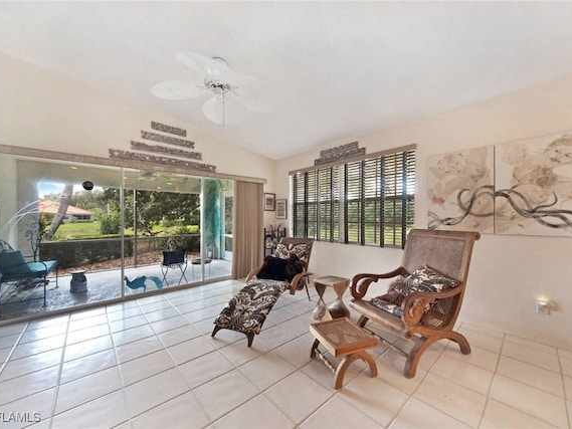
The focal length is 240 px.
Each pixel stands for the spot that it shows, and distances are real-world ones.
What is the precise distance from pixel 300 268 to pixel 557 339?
283 centimetres

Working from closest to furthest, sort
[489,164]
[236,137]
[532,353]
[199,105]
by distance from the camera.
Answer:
[532,353], [489,164], [199,105], [236,137]

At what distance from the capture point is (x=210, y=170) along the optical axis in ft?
14.6

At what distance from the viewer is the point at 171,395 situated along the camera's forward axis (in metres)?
1.73

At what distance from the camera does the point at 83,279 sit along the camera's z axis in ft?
12.0

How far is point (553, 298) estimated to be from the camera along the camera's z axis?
2273 millimetres

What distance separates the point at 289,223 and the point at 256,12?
3767 mm

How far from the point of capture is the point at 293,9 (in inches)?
73.4

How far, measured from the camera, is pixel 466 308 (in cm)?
281

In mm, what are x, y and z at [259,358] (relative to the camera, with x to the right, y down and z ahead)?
(-233, 1309, 2159)

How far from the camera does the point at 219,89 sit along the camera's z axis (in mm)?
2539

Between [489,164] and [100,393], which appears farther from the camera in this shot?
[489,164]

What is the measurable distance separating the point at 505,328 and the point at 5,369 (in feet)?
15.8

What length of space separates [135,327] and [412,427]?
2900 millimetres

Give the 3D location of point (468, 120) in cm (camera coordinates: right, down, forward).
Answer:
(220, -114, 276)

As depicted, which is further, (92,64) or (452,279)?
(92,64)

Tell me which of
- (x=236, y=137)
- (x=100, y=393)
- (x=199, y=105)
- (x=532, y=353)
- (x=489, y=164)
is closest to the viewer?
(x=100, y=393)

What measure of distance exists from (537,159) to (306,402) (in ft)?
10.2

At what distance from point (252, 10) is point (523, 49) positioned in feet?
7.54

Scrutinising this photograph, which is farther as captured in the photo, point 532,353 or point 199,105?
point 199,105

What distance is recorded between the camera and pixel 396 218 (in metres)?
3.44

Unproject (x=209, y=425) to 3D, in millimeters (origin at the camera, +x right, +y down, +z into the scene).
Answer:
(-470, 1309, 1479)

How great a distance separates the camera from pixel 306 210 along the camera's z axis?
4853 mm
